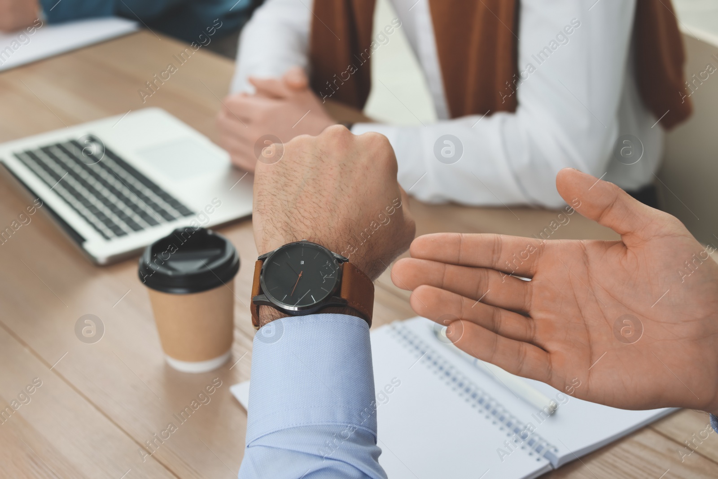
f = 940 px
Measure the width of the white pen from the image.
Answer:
~9mm
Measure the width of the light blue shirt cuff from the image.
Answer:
~86mm
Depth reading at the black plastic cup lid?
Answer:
~715mm
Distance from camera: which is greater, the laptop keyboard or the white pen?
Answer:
the laptop keyboard
